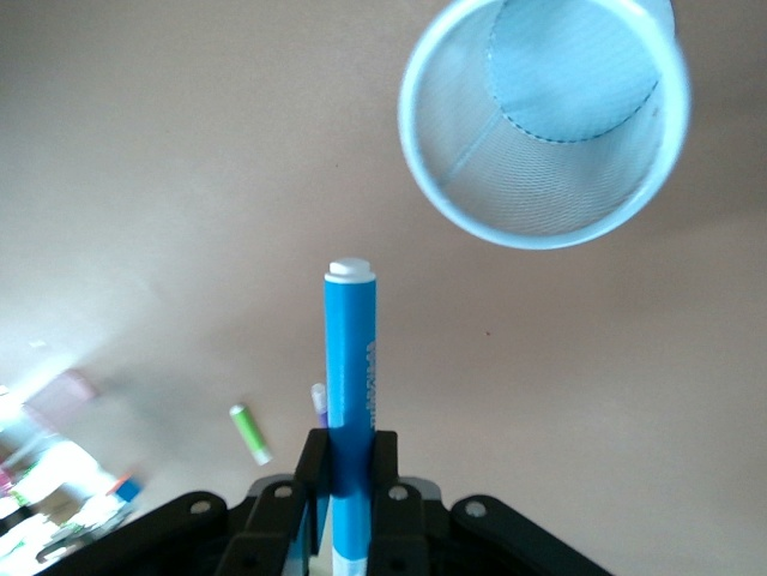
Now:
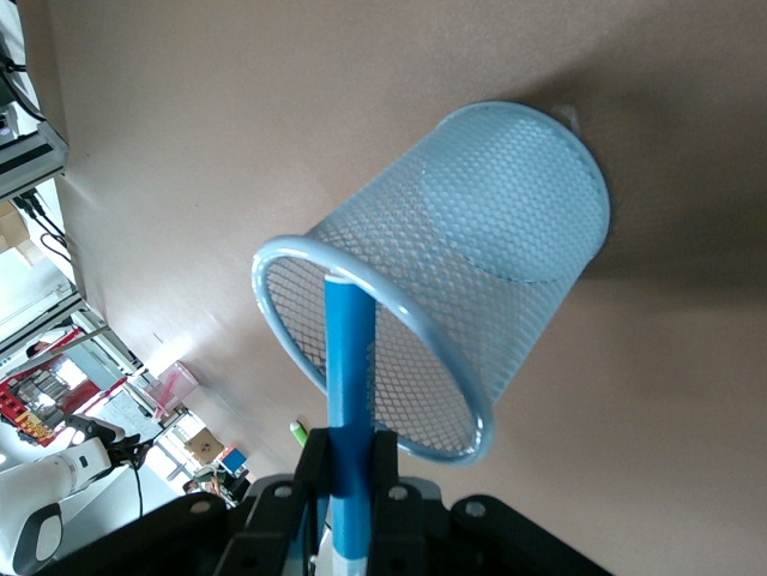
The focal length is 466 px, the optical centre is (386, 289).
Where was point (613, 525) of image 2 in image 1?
[610, 405]
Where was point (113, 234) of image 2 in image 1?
[8, 201]
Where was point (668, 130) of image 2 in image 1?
out of view
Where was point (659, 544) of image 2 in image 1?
[653, 409]
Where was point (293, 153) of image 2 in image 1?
[330, 37]
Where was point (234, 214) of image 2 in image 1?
[222, 132]
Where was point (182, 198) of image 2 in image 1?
[146, 125]
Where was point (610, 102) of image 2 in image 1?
out of view
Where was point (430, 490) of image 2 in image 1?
on the gripper
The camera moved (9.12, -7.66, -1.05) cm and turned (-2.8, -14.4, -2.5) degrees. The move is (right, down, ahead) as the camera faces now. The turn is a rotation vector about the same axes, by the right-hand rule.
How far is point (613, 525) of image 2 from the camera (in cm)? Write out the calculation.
Same point in image 1: (610, 405)
Lens distortion: small
Without the rotation = (610, 405) rotated by (2.8, 14.4, 2.5) degrees = (767, 413)
Disparity in x = 767 − 613 = 154 px
Pixels from centre = 767 − 386 = 381 px
Depth = (focal length × move right − pixels from centre × move ahead) ÷ disparity = (466 × 9.12 − 381 × (-1.05)) ÷ 154 = (4249.92 − (-400.05)) ÷ 154 = 4649.97 ÷ 154 = 30.2 cm
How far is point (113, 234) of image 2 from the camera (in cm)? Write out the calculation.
Same point in image 1: (8, 201)
Lens distortion: small
Without the rotation = (8, 201) rotated by (2.8, 14.4, 2.5) degrees = (173, 180)
Disparity in x = 173 − 113 = 60 px
Pixels from centre = 173 − 386 = -213 px
Depth = (focal length × move right − pixels from centre × move ahead) ÷ disparity = (466 × 9.12 − (-213) × (-1.05)) ÷ 60 = (4249.92 − 223.65) ÷ 60 = 4026.27 ÷ 60 = 67.1 cm
